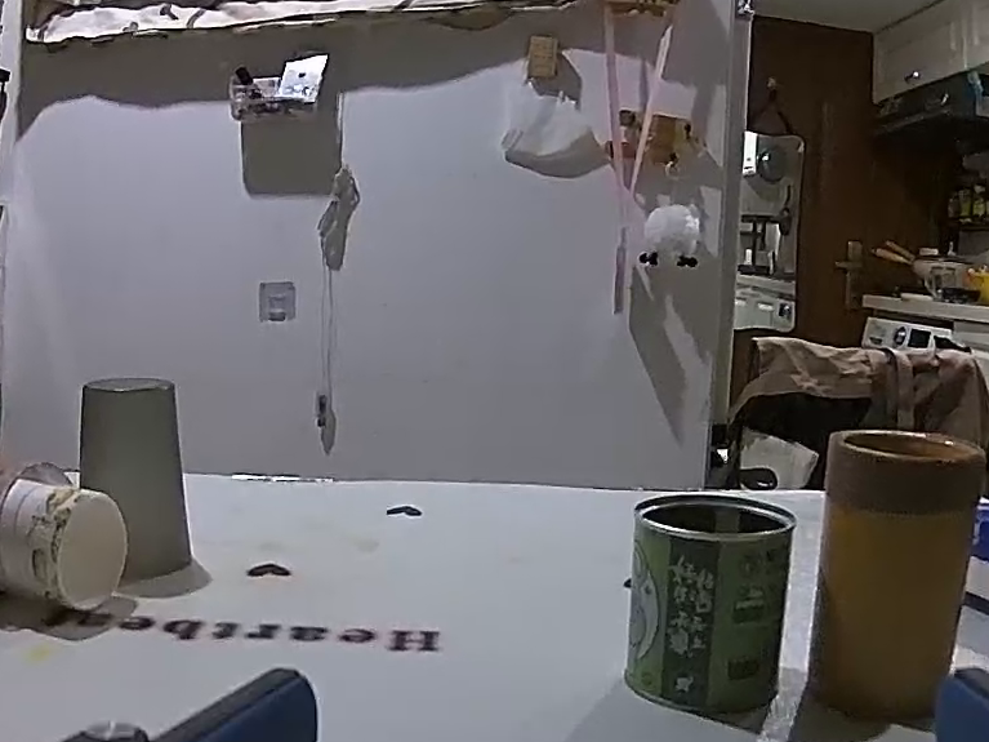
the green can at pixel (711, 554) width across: 7 cm
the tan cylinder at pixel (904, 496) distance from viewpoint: 39 cm
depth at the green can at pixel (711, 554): 40 cm
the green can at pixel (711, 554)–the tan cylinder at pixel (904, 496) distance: 9 cm
